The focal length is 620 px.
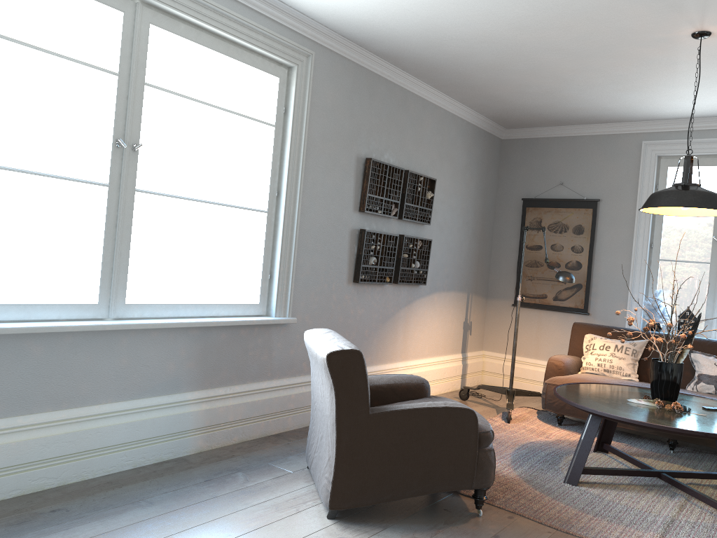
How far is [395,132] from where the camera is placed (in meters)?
5.07

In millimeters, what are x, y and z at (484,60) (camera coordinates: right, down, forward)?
(920, -1495, 4544)

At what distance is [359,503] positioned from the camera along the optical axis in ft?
9.32

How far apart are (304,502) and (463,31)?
3.00 metres

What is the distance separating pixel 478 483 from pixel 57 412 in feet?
6.67

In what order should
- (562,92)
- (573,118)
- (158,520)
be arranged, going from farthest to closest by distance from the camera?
1. (573,118)
2. (562,92)
3. (158,520)

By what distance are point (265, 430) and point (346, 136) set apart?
7.04 ft

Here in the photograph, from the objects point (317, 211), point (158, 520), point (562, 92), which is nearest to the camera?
point (158, 520)

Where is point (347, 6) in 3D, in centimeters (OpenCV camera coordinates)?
(-7, -158, 380)

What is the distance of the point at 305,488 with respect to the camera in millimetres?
3200

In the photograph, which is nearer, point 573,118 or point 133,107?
point 133,107

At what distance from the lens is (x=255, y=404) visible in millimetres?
3958

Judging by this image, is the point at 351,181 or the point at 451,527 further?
the point at 351,181

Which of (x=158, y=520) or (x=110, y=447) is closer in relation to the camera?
(x=158, y=520)

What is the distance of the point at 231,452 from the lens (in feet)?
12.0

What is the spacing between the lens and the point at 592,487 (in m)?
3.59

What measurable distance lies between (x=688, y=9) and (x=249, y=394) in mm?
3400

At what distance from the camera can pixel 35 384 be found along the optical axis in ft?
9.39

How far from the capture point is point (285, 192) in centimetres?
407

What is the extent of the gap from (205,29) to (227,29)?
0.43 feet

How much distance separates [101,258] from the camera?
10.3 feet

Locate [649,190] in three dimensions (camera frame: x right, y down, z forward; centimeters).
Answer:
(272, -70, 581)

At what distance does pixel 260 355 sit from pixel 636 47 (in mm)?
3158
